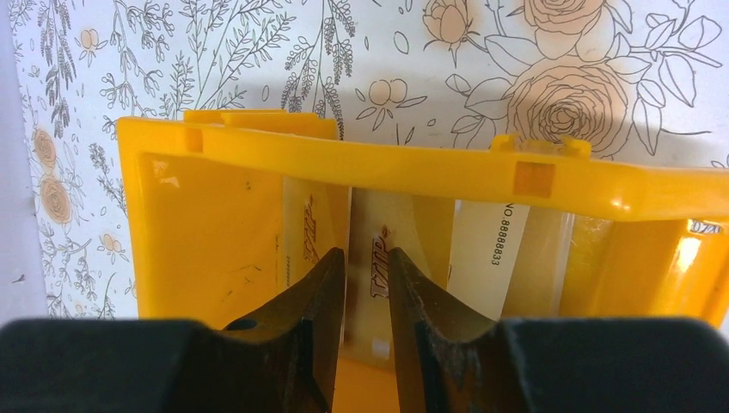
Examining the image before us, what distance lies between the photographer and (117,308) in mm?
290

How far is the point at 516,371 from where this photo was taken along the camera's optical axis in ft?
0.10

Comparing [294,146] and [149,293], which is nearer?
[294,146]

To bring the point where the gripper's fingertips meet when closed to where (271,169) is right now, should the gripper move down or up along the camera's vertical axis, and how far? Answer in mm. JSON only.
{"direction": "up", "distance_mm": 29}

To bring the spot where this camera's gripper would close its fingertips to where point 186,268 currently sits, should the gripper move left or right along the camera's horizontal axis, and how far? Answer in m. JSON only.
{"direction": "left", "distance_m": 0.069}

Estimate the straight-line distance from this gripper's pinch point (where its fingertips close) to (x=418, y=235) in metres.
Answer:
0.02

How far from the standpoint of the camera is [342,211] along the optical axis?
0.17 metres

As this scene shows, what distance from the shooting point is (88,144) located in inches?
10.06

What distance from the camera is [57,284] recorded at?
0.32 m

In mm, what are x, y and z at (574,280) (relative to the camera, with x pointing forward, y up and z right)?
(138, -26, 77)

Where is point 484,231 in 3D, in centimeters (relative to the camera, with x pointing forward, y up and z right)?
(13.5, -0.7, 4.2)

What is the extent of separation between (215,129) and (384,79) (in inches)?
3.20

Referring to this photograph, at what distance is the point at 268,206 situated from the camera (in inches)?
6.70

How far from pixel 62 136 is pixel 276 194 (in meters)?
0.21

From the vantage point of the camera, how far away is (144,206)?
0.414 feet

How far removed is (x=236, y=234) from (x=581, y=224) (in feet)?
0.44

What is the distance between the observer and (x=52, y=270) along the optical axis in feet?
1.05

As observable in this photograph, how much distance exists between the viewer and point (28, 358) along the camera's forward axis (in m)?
0.03

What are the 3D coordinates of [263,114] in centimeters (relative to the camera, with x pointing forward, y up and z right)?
(12.5, 3.2, -3.5)

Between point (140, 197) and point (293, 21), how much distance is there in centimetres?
10.2

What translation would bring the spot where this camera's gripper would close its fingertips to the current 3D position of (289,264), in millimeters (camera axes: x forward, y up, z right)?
(33, -8, -38)

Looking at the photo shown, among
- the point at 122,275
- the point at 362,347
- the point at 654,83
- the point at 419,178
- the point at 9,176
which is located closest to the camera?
the point at 419,178

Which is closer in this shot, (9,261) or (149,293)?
(149,293)

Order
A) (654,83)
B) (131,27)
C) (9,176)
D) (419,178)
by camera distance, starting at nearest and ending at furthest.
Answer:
1. (419,178)
2. (654,83)
3. (131,27)
4. (9,176)

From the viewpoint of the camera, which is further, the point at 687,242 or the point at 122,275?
the point at 122,275

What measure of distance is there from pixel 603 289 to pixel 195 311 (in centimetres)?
15.4

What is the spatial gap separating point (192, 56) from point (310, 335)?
0.19 metres
